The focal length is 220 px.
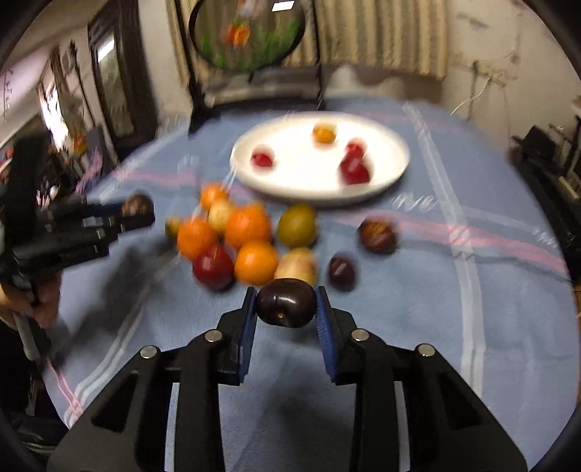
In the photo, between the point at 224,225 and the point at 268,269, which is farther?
the point at 224,225

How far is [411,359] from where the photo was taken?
0.205 ft

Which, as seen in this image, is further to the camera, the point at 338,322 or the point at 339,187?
the point at 339,187

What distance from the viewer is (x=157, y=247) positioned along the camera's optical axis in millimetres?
236

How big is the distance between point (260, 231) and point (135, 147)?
5.699 feet

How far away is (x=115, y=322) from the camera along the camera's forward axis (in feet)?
0.558

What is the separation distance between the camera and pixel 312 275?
0.525ft

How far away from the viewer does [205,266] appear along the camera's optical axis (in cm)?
17.2

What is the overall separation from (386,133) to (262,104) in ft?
1.071

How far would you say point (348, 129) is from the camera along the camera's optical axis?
35.8cm

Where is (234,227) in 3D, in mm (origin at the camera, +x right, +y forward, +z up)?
(-48, 196, 9)

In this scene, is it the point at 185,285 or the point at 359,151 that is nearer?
the point at 185,285

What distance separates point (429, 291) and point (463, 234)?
89 millimetres

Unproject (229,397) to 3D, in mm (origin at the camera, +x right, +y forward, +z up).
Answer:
(-42, 125, -115)

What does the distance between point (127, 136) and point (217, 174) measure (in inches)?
64.73

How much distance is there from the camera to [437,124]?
0.370m

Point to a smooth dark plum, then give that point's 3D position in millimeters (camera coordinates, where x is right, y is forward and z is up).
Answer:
(285,302), at (-1, 107, -32)

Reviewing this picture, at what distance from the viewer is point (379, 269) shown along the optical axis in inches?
7.27
